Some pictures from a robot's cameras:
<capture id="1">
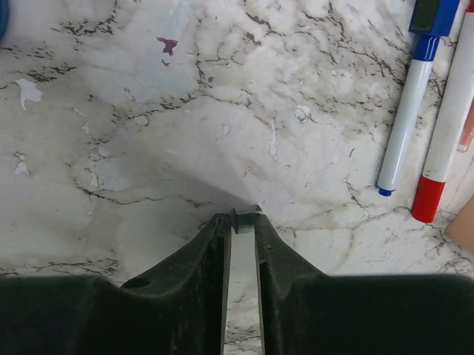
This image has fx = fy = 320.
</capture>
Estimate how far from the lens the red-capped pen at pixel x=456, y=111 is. 6.1 in
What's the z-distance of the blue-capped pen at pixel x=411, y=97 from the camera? 5.7 in
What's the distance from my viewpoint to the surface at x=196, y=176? 5.5 in
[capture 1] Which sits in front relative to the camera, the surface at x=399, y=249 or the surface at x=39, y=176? the surface at x=39, y=176
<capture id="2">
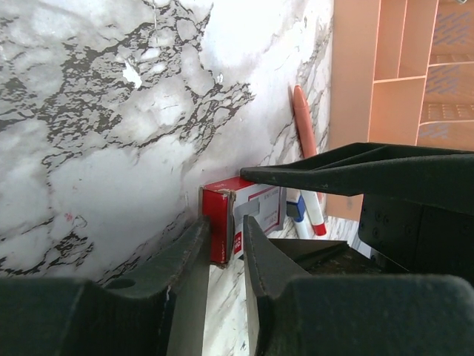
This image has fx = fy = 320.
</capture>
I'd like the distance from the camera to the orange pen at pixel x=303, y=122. 9.9 in
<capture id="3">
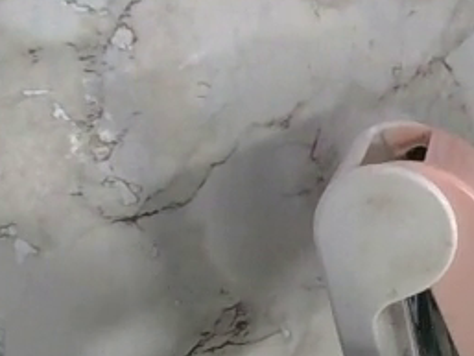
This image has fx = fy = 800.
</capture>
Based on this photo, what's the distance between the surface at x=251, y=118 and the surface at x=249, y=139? 0.2 in
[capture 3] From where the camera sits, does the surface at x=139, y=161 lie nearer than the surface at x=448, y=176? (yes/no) no
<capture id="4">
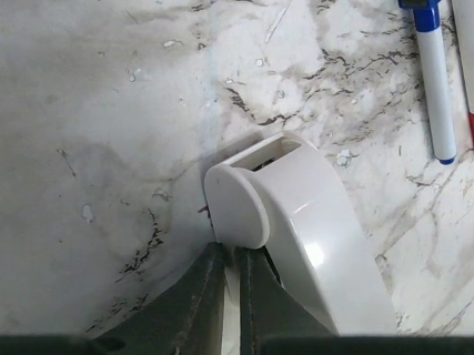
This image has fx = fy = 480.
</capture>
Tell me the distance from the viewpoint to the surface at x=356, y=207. 7.7 in
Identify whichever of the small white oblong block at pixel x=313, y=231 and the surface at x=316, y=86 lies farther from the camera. the surface at x=316, y=86
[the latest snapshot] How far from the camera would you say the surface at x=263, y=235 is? 5.0 in
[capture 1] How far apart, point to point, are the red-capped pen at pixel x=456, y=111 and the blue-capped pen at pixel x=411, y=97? 1.3 in
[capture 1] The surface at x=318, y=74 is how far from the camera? 5.3 in
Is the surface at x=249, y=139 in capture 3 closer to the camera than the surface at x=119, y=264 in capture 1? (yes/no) no
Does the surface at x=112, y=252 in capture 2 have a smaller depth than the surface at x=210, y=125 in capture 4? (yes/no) yes
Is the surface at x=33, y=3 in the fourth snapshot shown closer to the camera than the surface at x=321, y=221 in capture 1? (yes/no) yes
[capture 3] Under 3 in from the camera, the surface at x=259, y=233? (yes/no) no
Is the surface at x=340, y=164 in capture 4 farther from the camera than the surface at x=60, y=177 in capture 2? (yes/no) yes
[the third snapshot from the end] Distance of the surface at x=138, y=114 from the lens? 4.4 in
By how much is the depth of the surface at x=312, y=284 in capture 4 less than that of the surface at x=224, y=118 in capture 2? 1.5 in
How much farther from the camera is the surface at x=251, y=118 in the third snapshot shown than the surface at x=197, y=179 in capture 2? 1.4 in
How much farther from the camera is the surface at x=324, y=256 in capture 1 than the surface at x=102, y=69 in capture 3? 1.3 in
